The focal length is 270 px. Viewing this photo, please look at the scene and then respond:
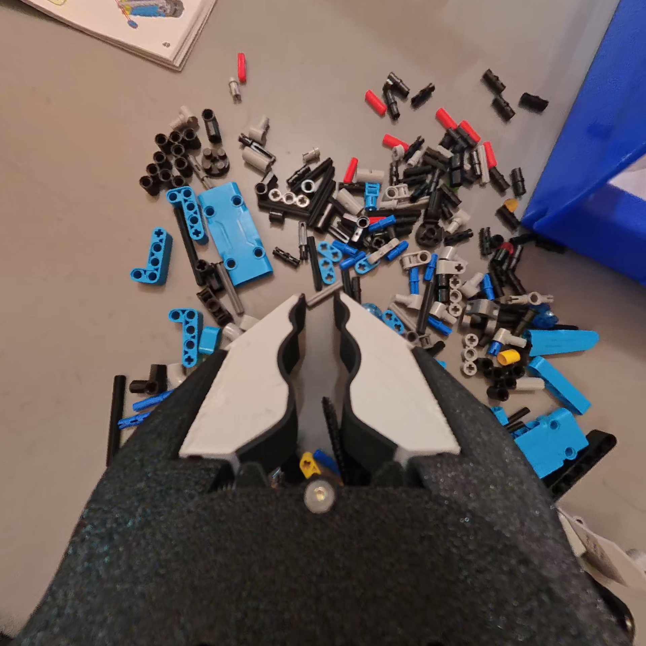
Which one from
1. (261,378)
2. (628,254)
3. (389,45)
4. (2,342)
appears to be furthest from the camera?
(389,45)

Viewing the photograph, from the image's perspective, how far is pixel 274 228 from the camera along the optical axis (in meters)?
0.159

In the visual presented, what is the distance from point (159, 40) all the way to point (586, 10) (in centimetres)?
27.4

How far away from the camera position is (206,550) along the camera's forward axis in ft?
0.146

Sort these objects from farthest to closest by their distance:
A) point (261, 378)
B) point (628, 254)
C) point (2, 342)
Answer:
point (2, 342) > point (628, 254) > point (261, 378)

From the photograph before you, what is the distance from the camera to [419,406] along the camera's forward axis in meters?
0.074

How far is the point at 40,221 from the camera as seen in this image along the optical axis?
0.504 feet

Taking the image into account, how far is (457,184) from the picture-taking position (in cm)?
15.7

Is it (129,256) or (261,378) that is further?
(129,256)

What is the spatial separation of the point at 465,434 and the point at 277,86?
209 millimetres

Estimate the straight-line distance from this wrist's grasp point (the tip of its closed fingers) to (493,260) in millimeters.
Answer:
102

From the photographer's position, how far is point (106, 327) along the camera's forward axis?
15.0cm

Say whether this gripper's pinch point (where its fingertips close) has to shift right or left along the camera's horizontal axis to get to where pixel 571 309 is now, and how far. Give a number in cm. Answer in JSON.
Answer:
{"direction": "right", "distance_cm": 14.9}

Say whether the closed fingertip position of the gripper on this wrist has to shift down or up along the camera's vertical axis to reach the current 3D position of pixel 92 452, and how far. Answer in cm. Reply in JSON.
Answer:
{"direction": "down", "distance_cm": 8.4}

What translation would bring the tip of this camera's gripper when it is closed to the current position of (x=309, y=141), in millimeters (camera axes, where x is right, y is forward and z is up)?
(-8, 12, 95)

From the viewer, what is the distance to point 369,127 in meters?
0.167

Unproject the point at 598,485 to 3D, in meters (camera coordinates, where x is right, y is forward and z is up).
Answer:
(0.156, 0.153, -0.091)

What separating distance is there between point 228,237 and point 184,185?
0.038 meters

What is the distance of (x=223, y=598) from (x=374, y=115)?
21.7 cm

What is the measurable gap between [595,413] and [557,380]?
0.035 m

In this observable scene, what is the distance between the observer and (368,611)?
0.039 metres

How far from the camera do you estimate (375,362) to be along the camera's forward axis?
0.291 ft

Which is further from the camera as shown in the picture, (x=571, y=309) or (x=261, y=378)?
(x=571, y=309)

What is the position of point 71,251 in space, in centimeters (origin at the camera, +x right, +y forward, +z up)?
(-14.2, 15.3, 4.0)

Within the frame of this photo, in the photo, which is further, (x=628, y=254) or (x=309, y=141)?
(x=309, y=141)

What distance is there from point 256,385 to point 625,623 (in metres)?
0.208

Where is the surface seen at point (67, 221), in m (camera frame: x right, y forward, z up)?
(-0.145, 0.154, 0.058)
